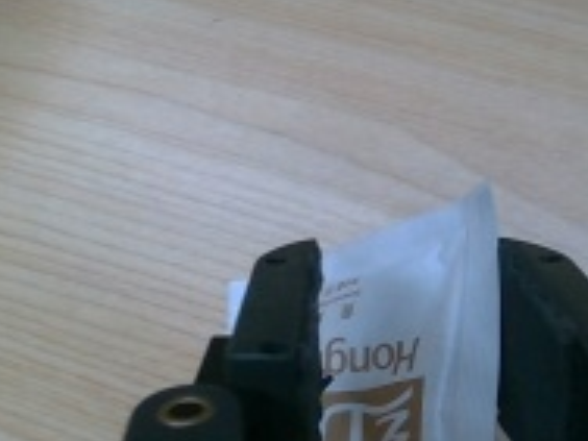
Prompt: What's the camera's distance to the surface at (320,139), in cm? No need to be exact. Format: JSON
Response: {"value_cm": 17}

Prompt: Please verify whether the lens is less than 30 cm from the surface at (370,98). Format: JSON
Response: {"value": true}

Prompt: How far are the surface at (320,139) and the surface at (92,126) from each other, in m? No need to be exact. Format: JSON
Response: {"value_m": 0.06}

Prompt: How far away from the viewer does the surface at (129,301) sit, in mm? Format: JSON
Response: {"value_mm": 156}

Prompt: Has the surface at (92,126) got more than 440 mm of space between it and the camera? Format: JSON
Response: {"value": false}

